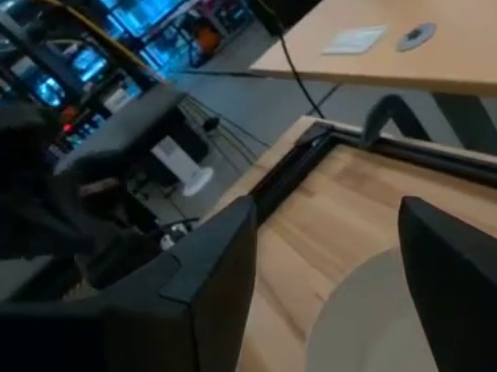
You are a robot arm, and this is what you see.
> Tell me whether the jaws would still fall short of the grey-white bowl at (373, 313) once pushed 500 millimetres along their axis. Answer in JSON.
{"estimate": false}
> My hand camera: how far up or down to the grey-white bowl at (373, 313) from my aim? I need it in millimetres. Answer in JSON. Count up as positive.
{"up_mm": -235}
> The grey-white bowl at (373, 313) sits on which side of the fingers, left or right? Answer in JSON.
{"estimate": "right"}
